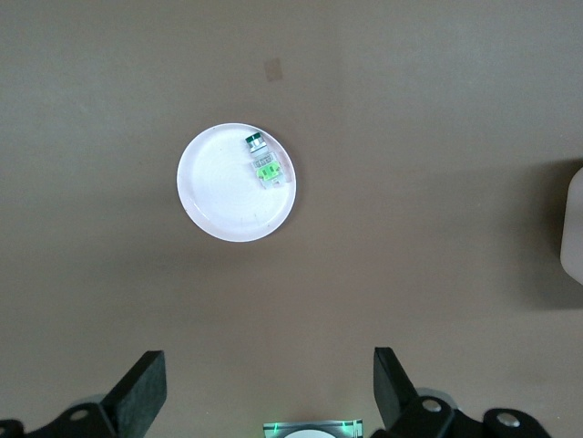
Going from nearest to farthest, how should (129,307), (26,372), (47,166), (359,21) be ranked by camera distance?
1. (359,21)
2. (47,166)
3. (129,307)
4. (26,372)

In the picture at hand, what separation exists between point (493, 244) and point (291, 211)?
1.096 feet

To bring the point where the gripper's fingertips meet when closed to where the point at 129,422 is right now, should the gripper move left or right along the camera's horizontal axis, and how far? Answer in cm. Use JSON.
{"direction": "left", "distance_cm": 4.5}

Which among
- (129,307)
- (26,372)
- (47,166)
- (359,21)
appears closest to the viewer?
(359,21)

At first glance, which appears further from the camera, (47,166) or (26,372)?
(26,372)

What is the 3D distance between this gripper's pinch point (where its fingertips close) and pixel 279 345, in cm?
50.4

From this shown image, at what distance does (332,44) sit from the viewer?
49.8cm

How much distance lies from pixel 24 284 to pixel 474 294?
79.1 centimetres

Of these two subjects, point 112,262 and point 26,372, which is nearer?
point 112,262

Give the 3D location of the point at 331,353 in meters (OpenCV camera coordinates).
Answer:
(0.067, 0.238, 0.643)

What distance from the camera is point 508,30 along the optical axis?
48.5 cm

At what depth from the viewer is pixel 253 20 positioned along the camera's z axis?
494mm

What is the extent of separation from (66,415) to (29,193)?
2.008ft

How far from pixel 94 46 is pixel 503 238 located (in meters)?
0.695

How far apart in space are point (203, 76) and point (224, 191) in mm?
173

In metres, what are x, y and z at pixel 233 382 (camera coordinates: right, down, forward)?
(-0.116, 0.304, 0.670)

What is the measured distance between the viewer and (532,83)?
502 mm

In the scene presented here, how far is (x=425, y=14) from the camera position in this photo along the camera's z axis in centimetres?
48.3

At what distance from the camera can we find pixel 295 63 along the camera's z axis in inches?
19.96

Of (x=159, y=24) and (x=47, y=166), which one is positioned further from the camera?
(x=47, y=166)

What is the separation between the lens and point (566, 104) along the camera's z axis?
0.508m

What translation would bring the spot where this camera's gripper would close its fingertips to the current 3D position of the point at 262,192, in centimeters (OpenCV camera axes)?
(-4.0, -11.0, 39.5)

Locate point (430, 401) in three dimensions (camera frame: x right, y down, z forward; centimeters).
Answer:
(4.1, 5.4, 10.6)

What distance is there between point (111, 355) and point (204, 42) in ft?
1.888

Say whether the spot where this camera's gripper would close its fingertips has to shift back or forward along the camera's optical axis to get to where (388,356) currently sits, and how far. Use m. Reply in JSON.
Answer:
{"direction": "back", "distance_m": 0.027}

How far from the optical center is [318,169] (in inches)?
21.60

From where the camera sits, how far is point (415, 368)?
64.5 cm
